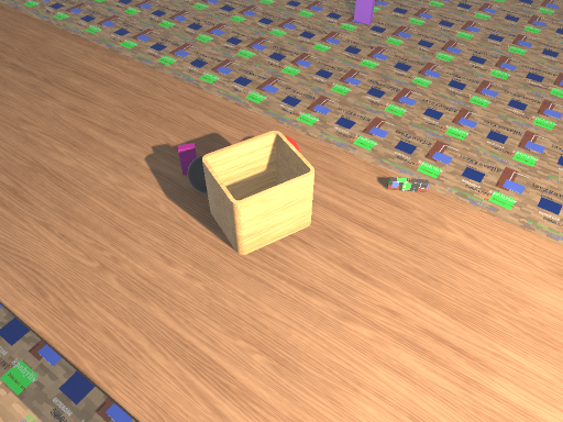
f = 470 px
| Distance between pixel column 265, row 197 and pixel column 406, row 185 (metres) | 0.283 |
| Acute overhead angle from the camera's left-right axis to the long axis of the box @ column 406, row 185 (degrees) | 6 |
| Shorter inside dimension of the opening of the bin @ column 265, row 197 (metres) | 0.107 |
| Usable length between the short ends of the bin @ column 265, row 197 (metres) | 0.124 |
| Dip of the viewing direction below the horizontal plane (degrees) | 47 |
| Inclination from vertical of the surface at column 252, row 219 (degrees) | 0 |
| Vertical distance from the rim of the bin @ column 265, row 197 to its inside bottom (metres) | 0.109 |
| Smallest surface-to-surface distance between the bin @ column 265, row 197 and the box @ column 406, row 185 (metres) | 0.155 |
